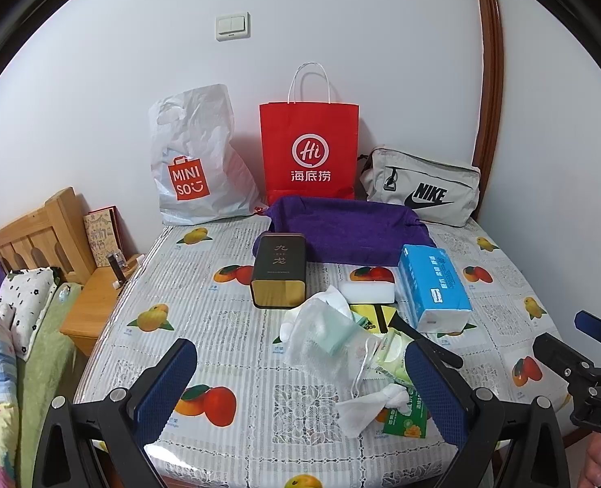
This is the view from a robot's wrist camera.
Compare the purple cloth basket at (346, 227) with the crumpled white tissue at (370, 406): which one is closer to the camera?
crumpled white tissue
Compare the green wipes pack at (391, 354) with the blue tissue pack at (434, 286): which one is closer to the camera?
green wipes pack
Compare the Nike pouch at (423, 187) with the dark tin box at (279, 269): which one is closer to the camera?
dark tin box
Compare the spot at pixel (423, 358) with the white sponge block at (367, 292): which one is closer to the camera?
spot at pixel (423, 358)
Compare the red paper bag at (309, 150) with the Miniso bag at (192, 163): which one is closer to the camera?
Miniso bag
